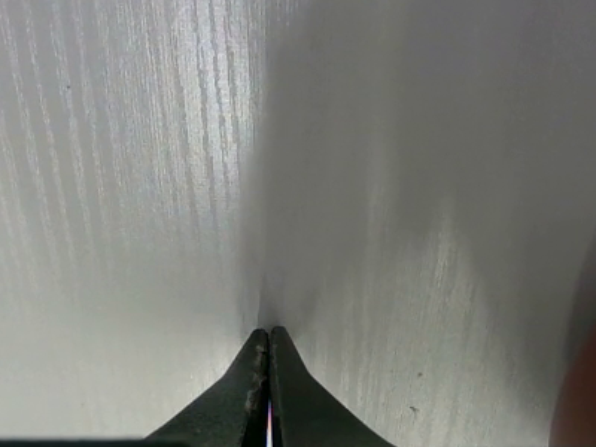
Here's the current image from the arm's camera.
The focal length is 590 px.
How much extra distance from the camera does the spot at pixel (x=36, y=322) have compared with the spot at pixel (x=441, y=164), in centimetres? Return JSON. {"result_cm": 3}
How much extra distance from the camera does the spot at pixel (x=78, y=419) have compared with the spot at pixel (x=344, y=43), in centimetres? Return JSON. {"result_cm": 6}
How much extra distance from the camera does the spot at pixel (x=178, y=325) have compared with the spot at pixel (x=516, y=210), in centimetres? Return JSON. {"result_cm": 2}
So how far away from us is the spot at pixel (x=409, y=161) in this picture, in centimetres? Return JSON. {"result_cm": 12}
